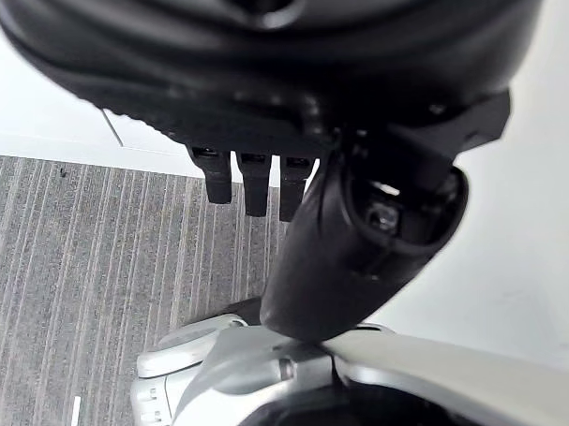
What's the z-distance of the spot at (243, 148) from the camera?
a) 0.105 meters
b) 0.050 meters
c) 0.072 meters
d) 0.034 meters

c)

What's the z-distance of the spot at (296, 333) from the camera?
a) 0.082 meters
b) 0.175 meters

a)

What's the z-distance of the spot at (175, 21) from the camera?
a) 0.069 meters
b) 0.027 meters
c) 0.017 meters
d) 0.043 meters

d)

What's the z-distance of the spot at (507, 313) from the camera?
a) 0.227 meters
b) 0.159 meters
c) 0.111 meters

b)

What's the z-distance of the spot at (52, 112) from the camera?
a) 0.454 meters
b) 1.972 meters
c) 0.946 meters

a)

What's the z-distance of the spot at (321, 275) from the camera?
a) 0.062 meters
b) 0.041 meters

a)

